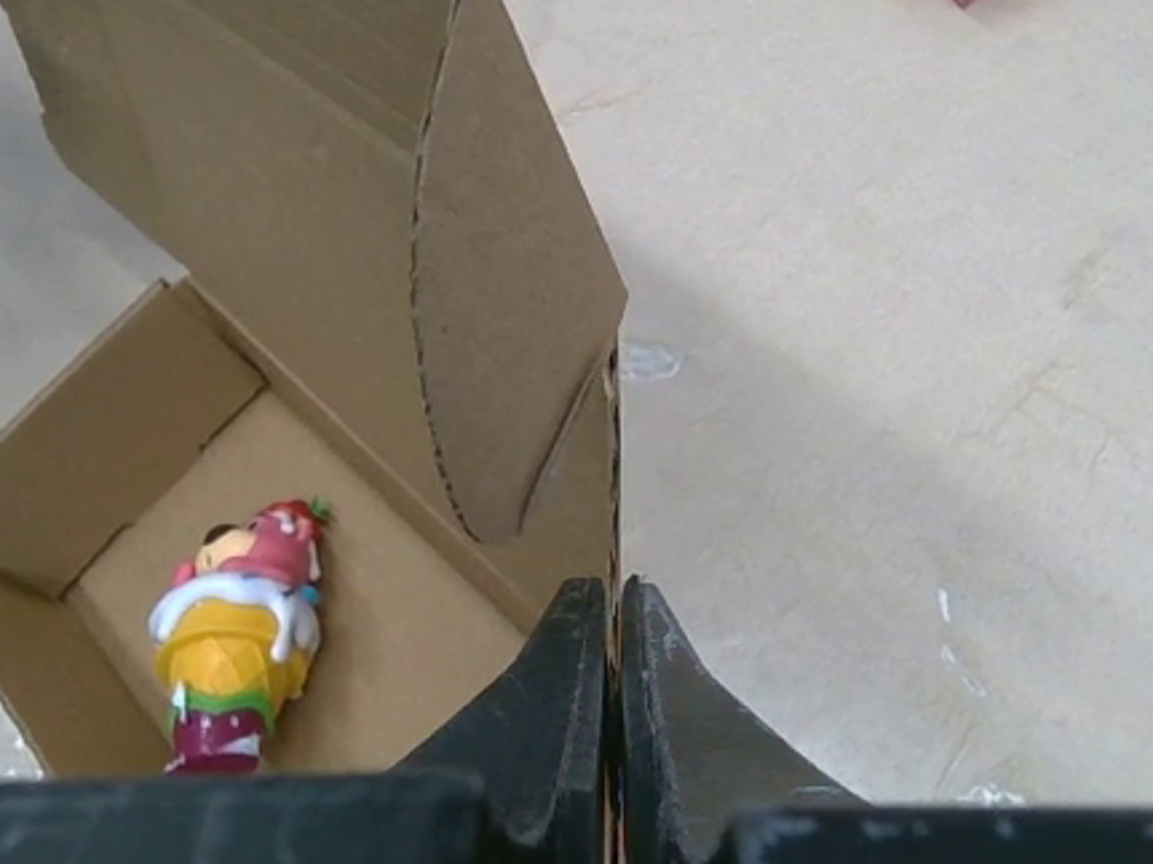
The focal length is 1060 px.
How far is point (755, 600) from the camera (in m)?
0.30
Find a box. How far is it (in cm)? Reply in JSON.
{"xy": [354, 70], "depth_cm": 13.8}
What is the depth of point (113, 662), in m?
0.29
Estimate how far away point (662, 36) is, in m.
0.36
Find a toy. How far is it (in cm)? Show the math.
Location: (236, 632)
Edge pixels: (150, 630), (320, 642)
Span in pixels = √((320 − 150)² + (642 − 630)²) = 170 px
Real span ≈ 3.9 cm
Depth = focal length × real span / span in pixels = 1060 × 3.9 / 170 = 24.3 cm
